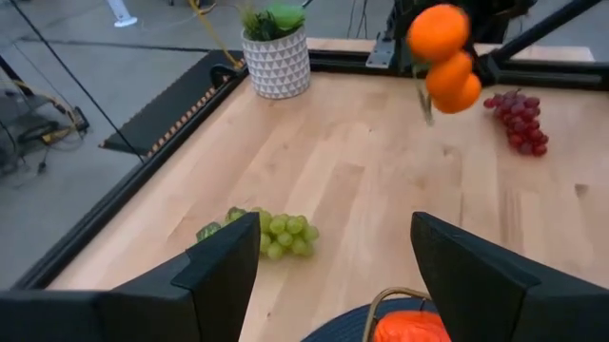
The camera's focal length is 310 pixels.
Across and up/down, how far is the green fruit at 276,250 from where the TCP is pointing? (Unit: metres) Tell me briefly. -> Jog 0.047 m to the left and 0.157 m down.
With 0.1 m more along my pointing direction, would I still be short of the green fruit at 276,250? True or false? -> true
